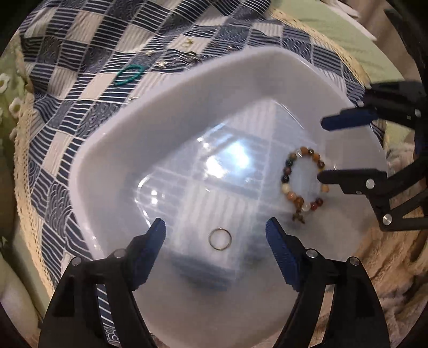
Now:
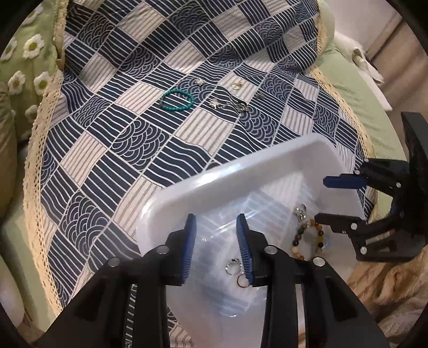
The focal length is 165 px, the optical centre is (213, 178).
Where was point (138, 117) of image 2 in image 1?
[96, 101]
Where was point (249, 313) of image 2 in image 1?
[237, 284]
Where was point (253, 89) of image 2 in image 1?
[206, 41]
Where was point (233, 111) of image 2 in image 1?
[182, 63]
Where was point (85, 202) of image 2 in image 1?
[59, 188]
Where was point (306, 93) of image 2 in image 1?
[268, 31]
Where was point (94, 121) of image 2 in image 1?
[63, 120]
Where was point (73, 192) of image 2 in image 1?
[51, 183]
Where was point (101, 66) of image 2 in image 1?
[63, 75]
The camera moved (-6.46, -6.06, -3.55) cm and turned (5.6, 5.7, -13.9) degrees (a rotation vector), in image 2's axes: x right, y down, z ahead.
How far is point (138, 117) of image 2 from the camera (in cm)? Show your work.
In image 1: (96, 101)
Lens distortion: too large to triangulate
Depth ≈ 24.0 cm
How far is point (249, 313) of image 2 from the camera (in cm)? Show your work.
In image 1: (237, 284)
Lens distortion: too large to triangulate
Depth ≈ 16.7 cm
